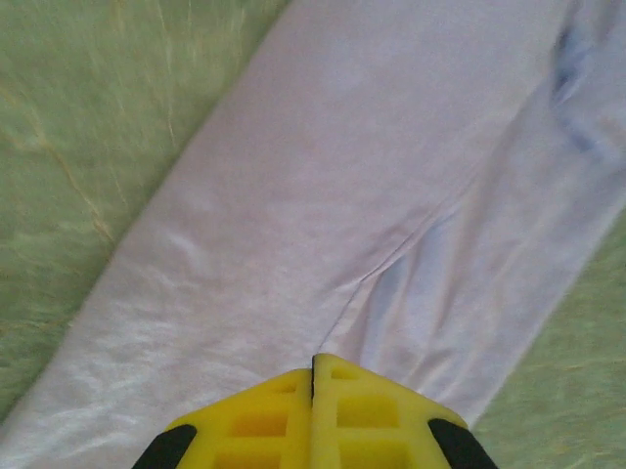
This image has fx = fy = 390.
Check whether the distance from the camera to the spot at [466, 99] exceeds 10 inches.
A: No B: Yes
A
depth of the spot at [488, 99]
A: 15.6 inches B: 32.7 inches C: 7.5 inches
C
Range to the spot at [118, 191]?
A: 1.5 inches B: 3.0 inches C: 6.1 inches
C
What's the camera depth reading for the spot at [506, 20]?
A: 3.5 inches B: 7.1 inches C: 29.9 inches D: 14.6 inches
B
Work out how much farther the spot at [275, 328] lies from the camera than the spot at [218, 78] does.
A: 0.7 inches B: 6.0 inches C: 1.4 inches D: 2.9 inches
C
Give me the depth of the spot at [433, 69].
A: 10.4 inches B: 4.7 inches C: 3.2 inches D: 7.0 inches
D
